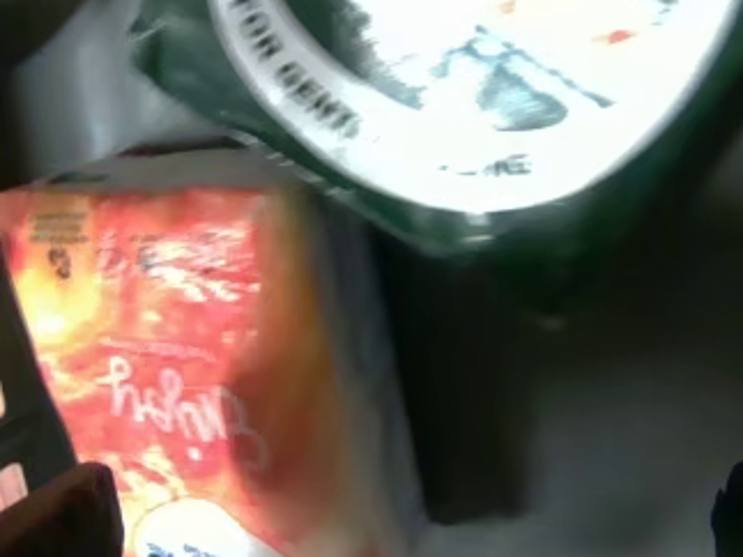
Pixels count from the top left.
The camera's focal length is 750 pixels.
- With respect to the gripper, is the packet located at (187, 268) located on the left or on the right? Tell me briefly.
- Horizontally, the packet located at (187, 268) is offset from the gripper to the left.
